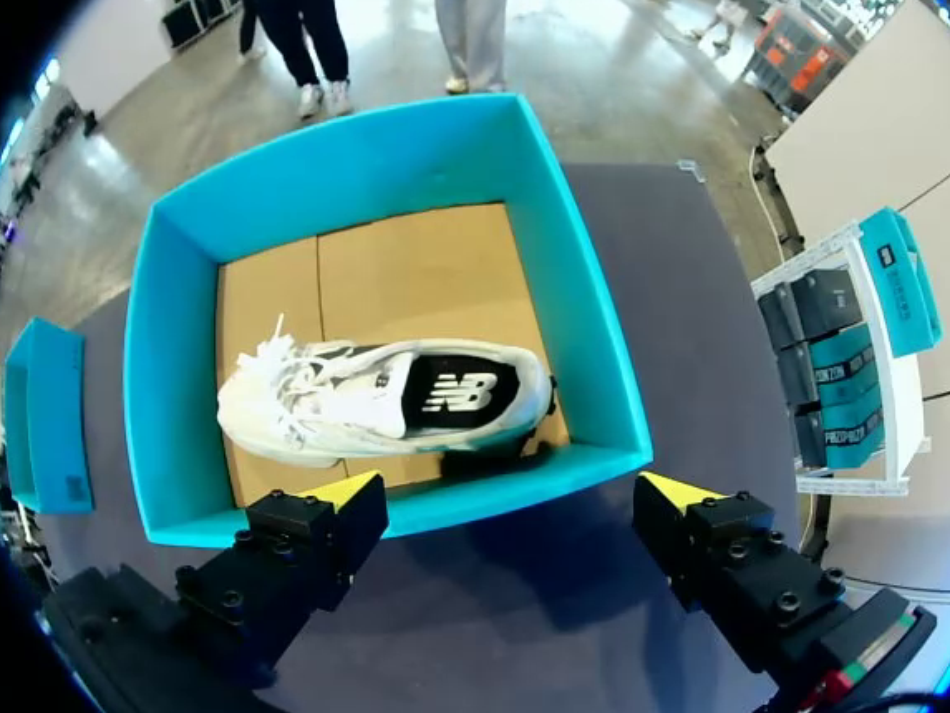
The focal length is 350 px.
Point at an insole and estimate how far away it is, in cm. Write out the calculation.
Position in the image: (443, 378)
Edges: (460, 355), (460, 428)
Size in the image = 428 − 355 = 73 px
Actual size ≈ 4.7 cm
Distance = focal length × actual size ÷ size in the image = 350 × 4.7 ÷ 73 = 22.5 cm
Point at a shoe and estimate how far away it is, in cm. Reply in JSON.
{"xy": [310, 407], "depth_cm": 20.4}
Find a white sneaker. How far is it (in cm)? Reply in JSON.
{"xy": [340, 101], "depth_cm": 126.8}
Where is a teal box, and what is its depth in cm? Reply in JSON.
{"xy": [476, 150], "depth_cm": 28.3}
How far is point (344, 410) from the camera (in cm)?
19.8
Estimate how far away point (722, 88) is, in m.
1.871
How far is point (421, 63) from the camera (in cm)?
143.6
